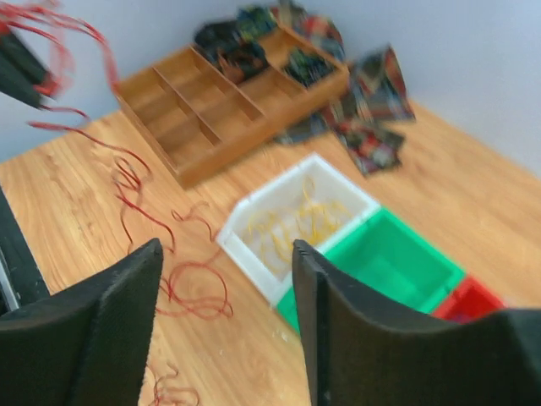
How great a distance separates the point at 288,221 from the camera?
0.543 metres

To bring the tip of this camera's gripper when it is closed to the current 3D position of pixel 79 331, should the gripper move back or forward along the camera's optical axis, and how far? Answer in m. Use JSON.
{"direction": "back", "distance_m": 0.075}

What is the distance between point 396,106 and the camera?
0.701 meters

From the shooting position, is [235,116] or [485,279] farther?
[235,116]

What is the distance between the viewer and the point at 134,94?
676mm

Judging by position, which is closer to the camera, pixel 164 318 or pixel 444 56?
pixel 164 318

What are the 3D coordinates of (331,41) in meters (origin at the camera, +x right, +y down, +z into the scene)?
(0.119, -0.315, 0.717)

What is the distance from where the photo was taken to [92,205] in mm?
548

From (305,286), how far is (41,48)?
2.120 feet

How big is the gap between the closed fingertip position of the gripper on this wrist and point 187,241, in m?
0.386

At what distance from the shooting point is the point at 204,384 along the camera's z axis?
0.411 meters

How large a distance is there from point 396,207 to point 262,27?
0.427 meters

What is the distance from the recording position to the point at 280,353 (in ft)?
1.431

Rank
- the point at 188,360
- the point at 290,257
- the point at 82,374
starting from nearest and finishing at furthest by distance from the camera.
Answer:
the point at 82,374 < the point at 188,360 < the point at 290,257

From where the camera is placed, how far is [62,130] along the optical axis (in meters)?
0.655

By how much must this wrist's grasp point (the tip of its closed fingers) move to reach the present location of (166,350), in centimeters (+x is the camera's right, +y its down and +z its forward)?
(-10.7, 15.9, 28.1)

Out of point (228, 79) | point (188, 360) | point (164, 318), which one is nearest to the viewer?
point (188, 360)

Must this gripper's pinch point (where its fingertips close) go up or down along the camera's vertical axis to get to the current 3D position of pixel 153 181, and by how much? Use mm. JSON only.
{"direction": "up", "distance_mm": 54}

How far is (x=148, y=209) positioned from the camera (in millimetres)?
549

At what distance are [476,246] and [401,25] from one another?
1.315 feet

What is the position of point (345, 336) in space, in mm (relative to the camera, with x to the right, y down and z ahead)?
(16, 29, 82)

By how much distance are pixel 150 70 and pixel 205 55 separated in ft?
0.362

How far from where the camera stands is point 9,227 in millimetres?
530

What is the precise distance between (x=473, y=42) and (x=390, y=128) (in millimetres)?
176

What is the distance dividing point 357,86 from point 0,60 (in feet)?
2.058

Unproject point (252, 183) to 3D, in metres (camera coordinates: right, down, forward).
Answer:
(-0.030, -0.031, 0.587)

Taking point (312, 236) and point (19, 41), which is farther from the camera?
point (312, 236)
